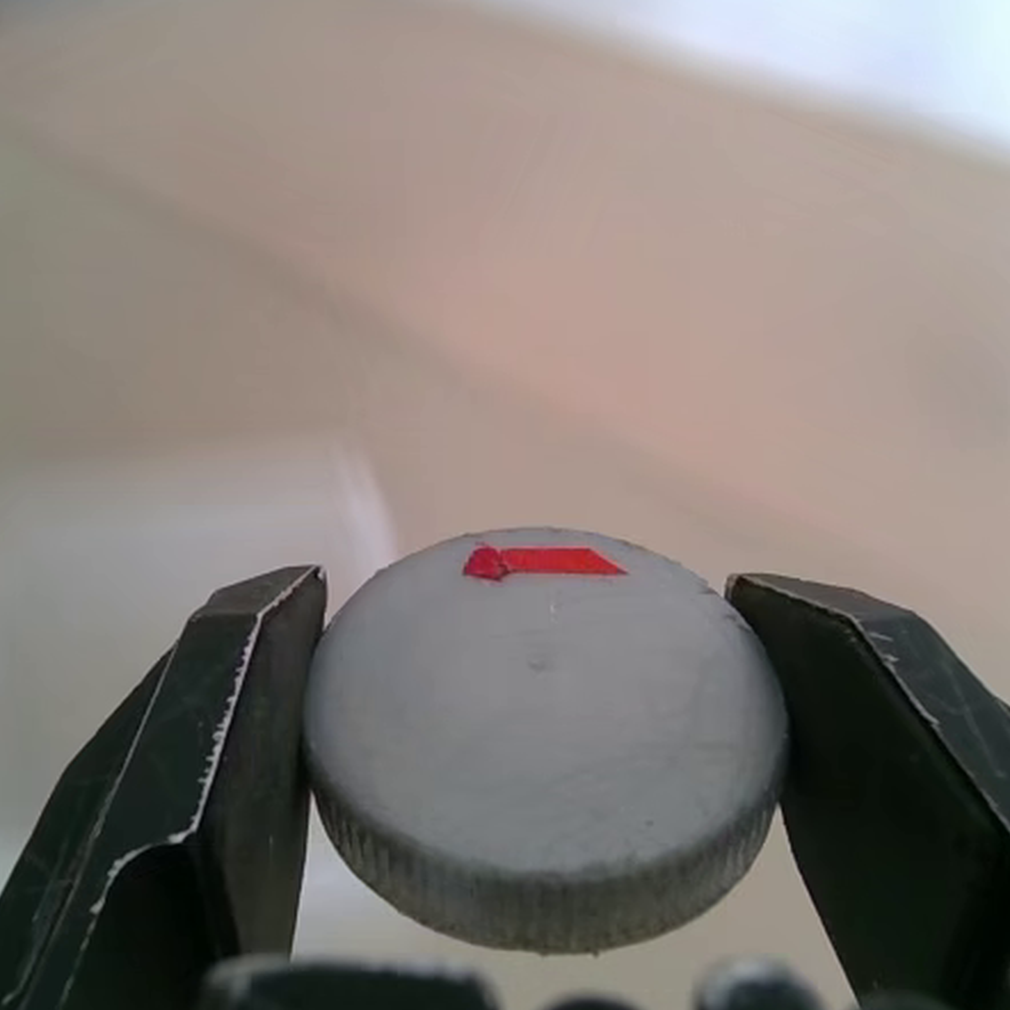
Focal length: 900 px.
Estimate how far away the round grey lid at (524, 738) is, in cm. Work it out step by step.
Actual size ≈ 4.4 cm
Edges: (304, 720), (784, 760)
Apparent size = √((784 - 304)² + (760 - 720)²) = 482 px
Depth = focal length · actual size / apparent size = 900 · 4.4 / 482 = 8.2 cm
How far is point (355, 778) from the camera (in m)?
0.078
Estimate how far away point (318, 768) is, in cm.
8.1
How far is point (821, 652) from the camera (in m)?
0.080
